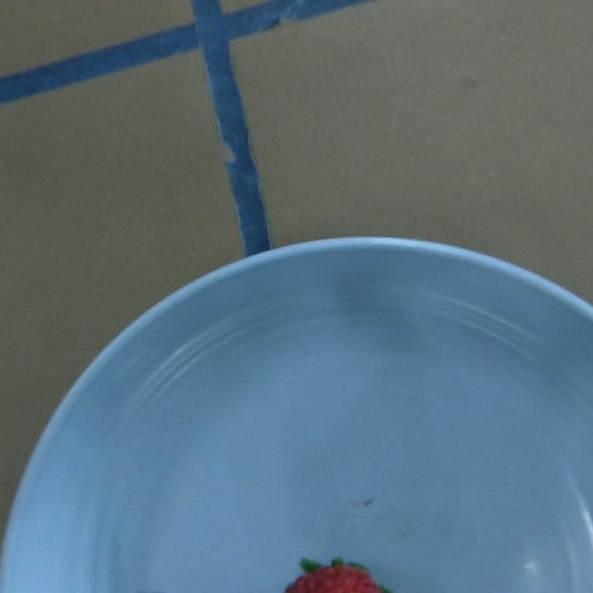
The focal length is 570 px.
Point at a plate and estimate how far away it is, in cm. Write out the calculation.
Position in the image: (407, 408)
Edge pixels: (342, 240), (342, 556)
Span in the image = 556 − 240 = 316 px
Physical span ≈ 9.5 cm
Depth = focal length × physical span / span in the image = 570 × 9.5 / 316 = 17.1 cm
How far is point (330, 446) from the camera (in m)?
0.17
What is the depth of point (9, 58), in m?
0.20
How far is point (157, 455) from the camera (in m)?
0.18
